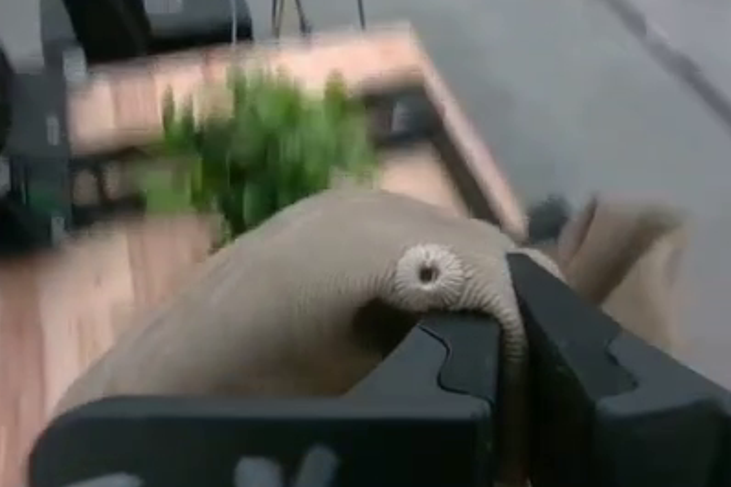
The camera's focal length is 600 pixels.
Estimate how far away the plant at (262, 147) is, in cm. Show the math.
True size ≈ 14.6 cm
Edge pixels: (142, 185), (364, 115)
Size in pixels = sqrt((364 - 142)^2 + (185 - 115)^2) = 233 px
Distance from the camera = focal length * true size / size in pixels = 600 * 14.6 / 233 = 37.6 cm
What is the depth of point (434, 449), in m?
0.036
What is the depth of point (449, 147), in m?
0.555
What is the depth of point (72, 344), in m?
0.408
